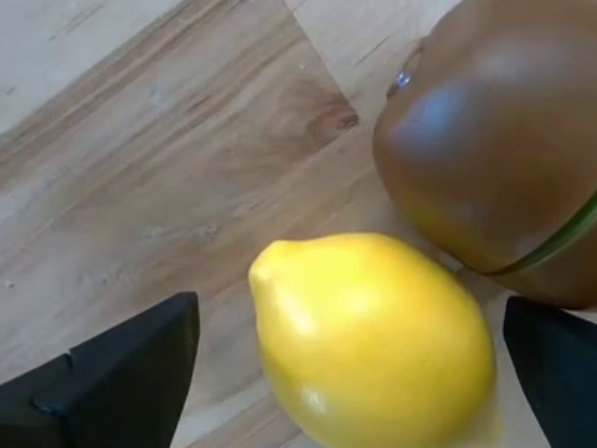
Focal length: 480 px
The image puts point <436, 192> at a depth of 3.1 inches.
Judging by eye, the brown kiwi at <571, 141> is 2.8 inches from the camera.
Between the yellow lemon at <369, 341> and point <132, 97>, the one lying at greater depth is point <132, 97>.
